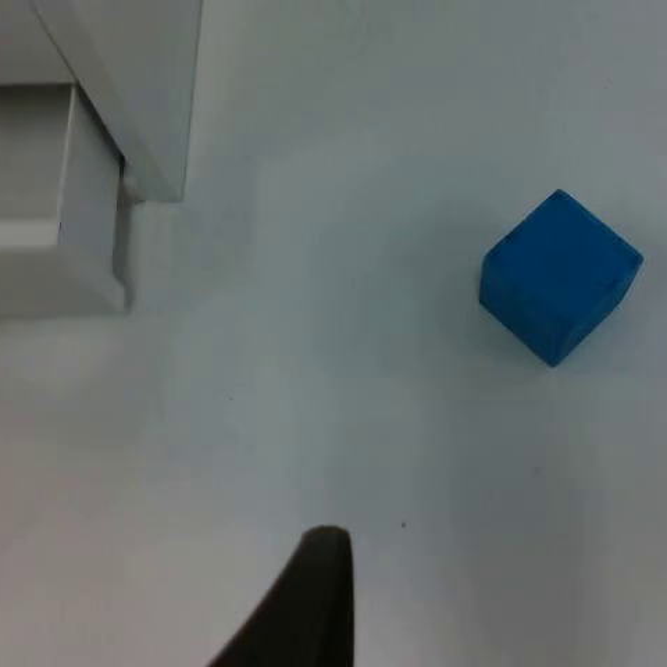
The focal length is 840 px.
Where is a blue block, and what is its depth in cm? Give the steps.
Pixel: (557, 275)
Edges: (506, 325), (606, 225)
Size in pixels = √((606 − 506)² + (325 − 225)²) = 141 px
Physical size ≈ 6.3 cm
Distance = focal length × physical size / size in pixels = 840 × 6.3 / 141 = 37.5 cm
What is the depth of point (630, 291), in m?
0.40
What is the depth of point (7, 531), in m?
0.38
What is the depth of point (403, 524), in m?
0.37
